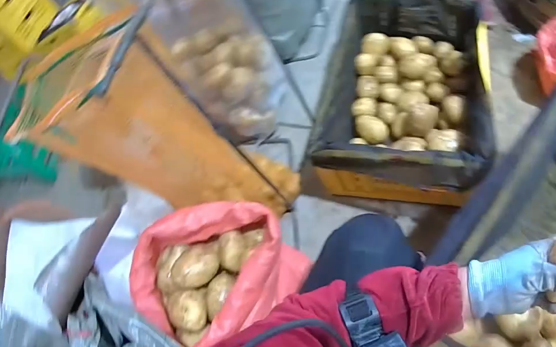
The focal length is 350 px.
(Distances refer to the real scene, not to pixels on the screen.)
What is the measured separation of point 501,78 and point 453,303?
941 millimetres

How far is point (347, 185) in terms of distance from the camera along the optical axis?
870 mm

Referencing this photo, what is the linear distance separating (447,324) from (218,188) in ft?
2.604

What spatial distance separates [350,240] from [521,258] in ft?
0.771

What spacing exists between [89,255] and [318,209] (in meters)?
0.605

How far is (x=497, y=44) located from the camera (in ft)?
3.214

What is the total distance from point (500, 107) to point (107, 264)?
1168 millimetres

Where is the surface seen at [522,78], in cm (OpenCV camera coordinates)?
(74.3, -32.9, 89.0)

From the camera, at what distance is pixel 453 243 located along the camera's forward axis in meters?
0.411

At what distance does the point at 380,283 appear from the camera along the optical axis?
32.9cm

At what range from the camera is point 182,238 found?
0.646 metres

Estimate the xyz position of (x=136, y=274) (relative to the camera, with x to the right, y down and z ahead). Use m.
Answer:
(-0.275, 0.179, 0.611)

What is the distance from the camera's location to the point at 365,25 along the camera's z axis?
0.997m

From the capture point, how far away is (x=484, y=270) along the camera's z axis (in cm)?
29.4

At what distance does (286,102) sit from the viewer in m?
1.113

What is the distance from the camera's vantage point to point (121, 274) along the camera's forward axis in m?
0.767

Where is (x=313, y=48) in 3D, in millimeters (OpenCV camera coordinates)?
(114, -469, 1262)

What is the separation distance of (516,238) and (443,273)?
333mm
